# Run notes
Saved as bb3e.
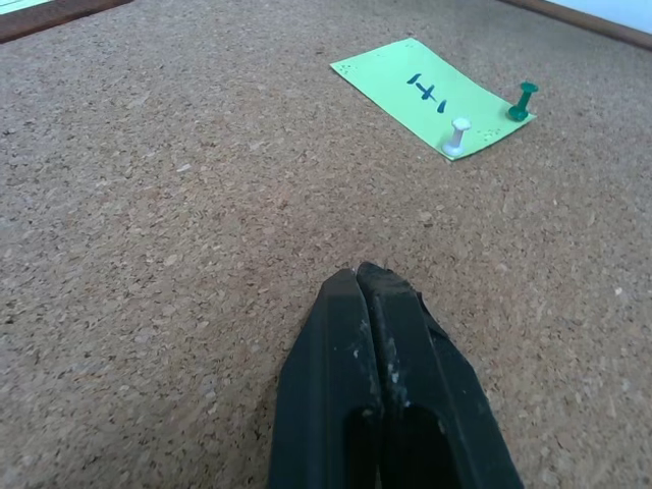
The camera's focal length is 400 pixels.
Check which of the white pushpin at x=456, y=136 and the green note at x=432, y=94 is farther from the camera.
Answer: the green note
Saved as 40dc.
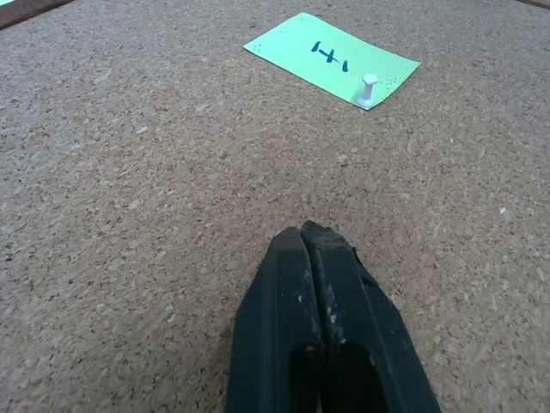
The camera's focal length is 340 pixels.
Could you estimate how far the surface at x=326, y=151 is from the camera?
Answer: 12.8 cm
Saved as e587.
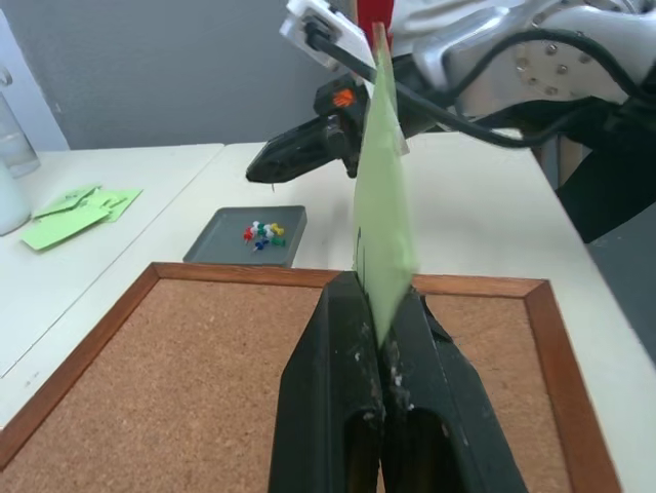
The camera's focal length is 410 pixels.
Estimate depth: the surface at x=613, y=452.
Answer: 17.1 cm
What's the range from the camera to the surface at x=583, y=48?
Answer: 21.5 cm
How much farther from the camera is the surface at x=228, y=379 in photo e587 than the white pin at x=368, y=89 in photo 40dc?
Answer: 8.5 cm
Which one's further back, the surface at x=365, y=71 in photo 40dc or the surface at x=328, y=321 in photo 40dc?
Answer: the surface at x=365, y=71 in photo 40dc
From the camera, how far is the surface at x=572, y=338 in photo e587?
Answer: 22.0 cm
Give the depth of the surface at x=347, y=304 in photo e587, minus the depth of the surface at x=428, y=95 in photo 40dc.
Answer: -8.0 cm
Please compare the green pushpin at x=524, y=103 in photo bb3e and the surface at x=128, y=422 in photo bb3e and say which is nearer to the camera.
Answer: the surface at x=128, y=422 in photo bb3e
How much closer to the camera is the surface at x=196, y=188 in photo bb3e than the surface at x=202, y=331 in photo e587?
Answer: 13.8 cm
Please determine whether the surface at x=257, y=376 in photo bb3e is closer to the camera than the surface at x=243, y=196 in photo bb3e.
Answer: yes
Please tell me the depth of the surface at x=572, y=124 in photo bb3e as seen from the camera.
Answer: 16.5 cm
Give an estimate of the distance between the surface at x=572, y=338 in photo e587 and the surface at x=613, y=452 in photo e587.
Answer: 6.3 cm
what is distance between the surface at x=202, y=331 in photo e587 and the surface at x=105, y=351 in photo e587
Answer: 6.3 cm
